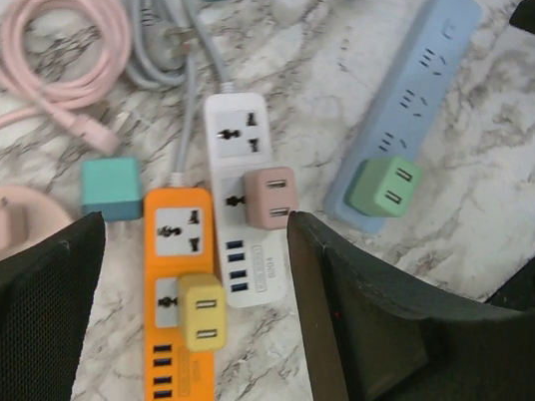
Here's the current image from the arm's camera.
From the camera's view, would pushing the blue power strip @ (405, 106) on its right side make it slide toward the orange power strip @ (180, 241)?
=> yes
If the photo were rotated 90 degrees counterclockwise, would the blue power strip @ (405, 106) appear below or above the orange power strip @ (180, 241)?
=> above
